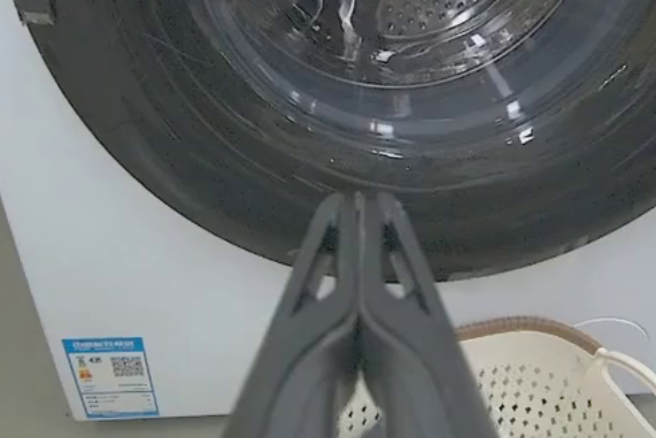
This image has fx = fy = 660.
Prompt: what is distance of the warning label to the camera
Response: Relative to the camera, the warning label sits at a depth of 58.4 centimeters.

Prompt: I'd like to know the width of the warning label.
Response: To grasp the warning label, the gripper must open about 7.1 centimeters.

